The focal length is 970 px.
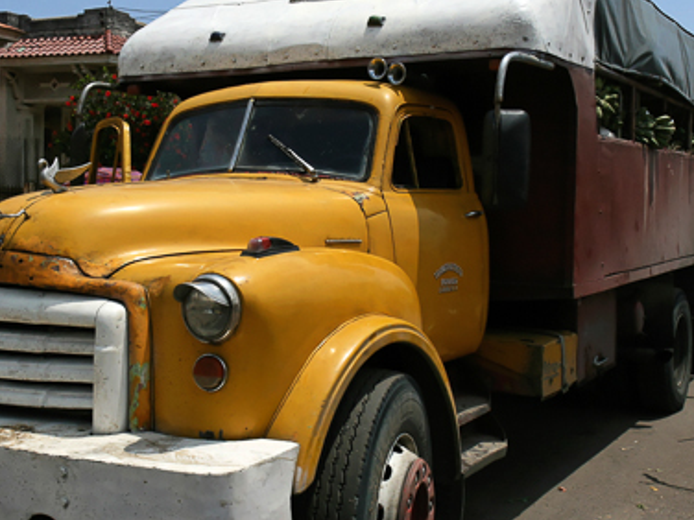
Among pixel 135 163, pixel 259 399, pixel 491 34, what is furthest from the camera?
pixel 135 163

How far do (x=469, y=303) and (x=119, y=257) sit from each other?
2.30 meters

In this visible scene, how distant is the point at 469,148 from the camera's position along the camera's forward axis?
5.47 metres

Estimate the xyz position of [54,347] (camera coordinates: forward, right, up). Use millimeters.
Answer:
(3220, -978, -293)

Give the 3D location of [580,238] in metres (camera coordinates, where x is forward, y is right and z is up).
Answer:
(5.61, 1.34, 0.12)

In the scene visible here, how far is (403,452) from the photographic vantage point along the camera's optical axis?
3.77 meters

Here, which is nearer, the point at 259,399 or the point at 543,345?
the point at 259,399

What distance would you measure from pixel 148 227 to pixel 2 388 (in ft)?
2.50

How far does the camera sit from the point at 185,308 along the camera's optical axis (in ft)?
10.1

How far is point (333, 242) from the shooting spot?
13.4 ft

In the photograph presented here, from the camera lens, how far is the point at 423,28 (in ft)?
16.8

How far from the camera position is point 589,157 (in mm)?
5731

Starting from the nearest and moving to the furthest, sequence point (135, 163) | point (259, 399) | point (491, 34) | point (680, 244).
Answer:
1. point (259, 399)
2. point (491, 34)
3. point (135, 163)
4. point (680, 244)

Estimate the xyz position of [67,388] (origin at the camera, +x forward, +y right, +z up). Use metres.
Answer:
(3.25, -0.94, -0.43)

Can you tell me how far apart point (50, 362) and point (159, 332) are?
405mm

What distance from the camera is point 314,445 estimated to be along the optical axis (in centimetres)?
314

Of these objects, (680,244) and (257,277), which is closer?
(257,277)

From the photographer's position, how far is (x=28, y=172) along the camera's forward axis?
24754 millimetres

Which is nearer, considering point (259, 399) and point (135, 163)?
point (259, 399)

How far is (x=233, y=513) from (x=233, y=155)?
2.34 metres

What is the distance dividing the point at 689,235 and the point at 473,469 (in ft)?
16.7

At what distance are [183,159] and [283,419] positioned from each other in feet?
7.16

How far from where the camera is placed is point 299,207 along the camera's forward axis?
401cm
